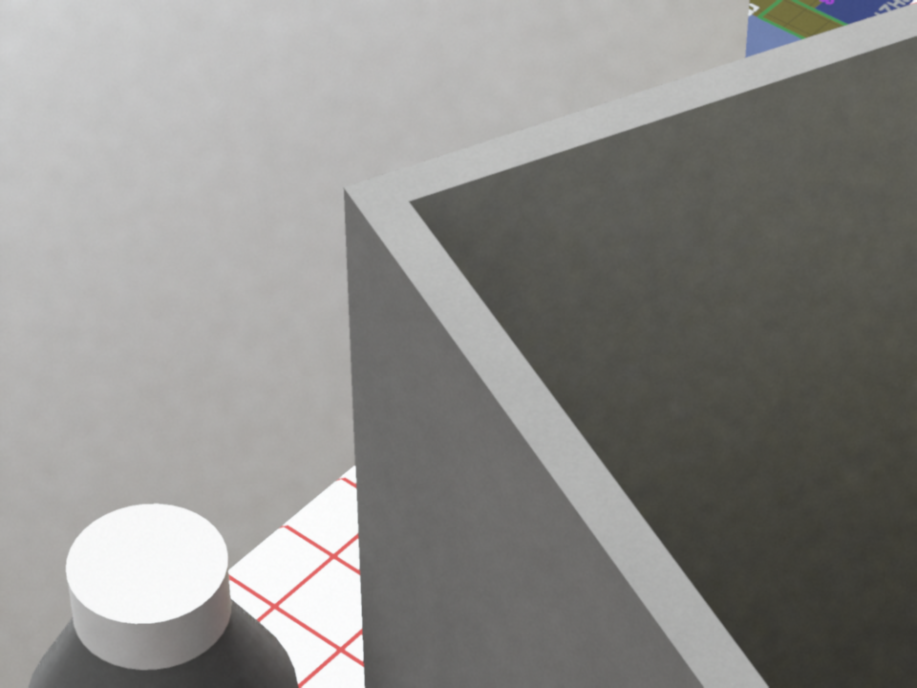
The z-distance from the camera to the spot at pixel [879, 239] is 56.1 centimeters.
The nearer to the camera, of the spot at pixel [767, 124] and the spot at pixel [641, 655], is the spot at pixel [641, 655].
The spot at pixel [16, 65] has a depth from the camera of 104.8 centimeters.
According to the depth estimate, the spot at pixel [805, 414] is 58.4 centimeters from the camera.
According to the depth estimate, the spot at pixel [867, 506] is 61.3 centimeters from the camera.
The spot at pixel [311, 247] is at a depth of 125.1 centimeters.
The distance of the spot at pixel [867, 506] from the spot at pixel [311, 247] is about 65.7 centimeters.
